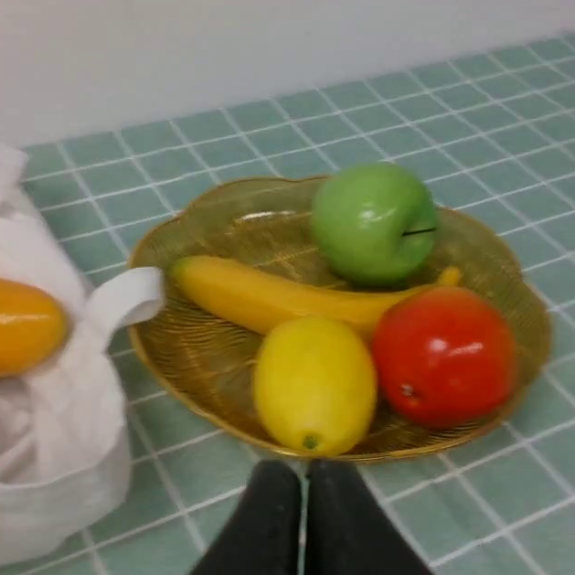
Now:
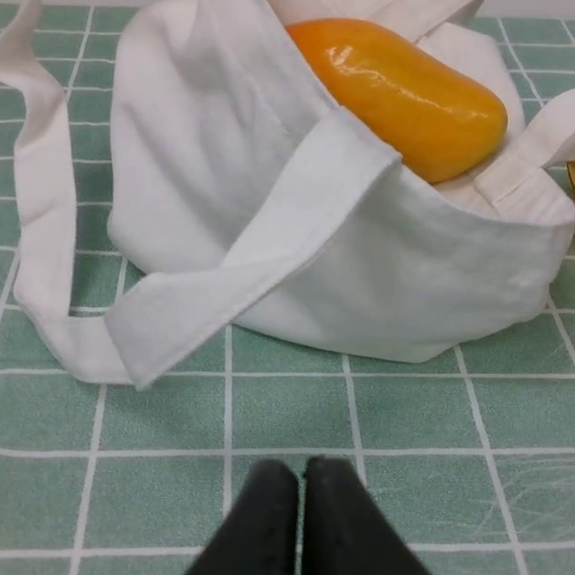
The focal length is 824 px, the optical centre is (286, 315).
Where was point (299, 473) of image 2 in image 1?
on the gripper
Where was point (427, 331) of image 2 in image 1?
[36, 545]
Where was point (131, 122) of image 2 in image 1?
out of view
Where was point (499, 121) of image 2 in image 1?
[59, 316]
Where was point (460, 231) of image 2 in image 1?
[25, 494]
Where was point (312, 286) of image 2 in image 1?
out of view
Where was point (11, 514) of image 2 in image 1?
out of view
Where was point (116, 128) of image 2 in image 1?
out of view
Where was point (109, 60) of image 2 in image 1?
out of view
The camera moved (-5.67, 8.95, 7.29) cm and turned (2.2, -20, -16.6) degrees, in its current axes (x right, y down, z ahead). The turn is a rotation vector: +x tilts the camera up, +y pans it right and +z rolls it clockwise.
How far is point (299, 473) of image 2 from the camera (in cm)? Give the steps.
In image 1: it moves with the camera, so can't triangulate
Depth by eye ≈ 26.6 cm
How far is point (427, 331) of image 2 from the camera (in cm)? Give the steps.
In image 1: (36, 545)
Lens distortion: small
Without the rotation = (36, 545) rotated by (-2.2, 20, 16.6) degrees = (269, 529)
Shift in y = 529 - 331 = 198 px
Pixels from centre = 529 - 315 = 214 px
Depth = (focal length × move down - pixels from centre × move ahead) / shift = (824 × 8.95 - 214 × 7.29) / 198 = (7374.8 - 1560.06) / 198 = 5814.74 / 198 = 29.4 cm
